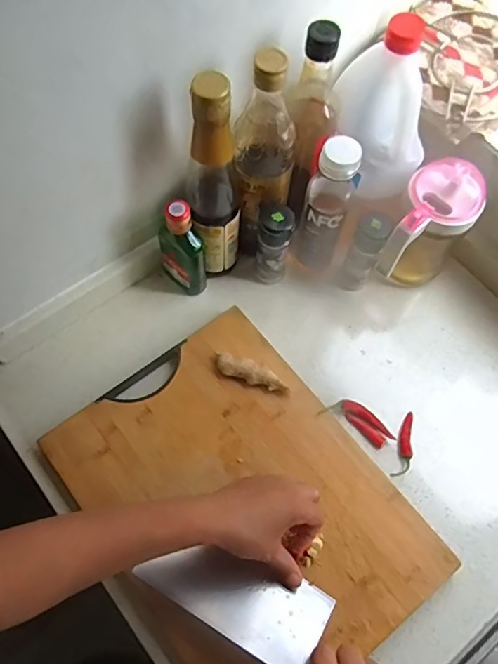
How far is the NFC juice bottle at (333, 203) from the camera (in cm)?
57.7
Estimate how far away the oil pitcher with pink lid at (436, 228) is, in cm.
59.9
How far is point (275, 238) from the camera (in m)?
0.590
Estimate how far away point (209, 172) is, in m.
0.511
